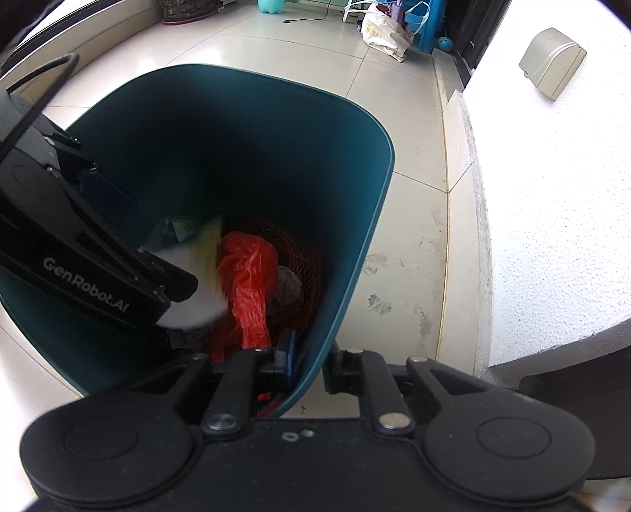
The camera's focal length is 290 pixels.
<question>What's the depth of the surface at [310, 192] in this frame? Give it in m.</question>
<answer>It's 0.253 m away.</answer>
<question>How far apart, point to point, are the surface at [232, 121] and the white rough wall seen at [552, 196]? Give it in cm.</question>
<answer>39.4 cm</answer>
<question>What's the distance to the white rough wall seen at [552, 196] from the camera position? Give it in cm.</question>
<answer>28.0 cm.</answer>
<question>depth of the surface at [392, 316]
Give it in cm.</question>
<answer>Looks like 43.4 cm.</answer>
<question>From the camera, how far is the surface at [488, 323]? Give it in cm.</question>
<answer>Estimated at 35.3 cm.</answer>
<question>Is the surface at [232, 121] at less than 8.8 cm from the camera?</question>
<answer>no</answer>
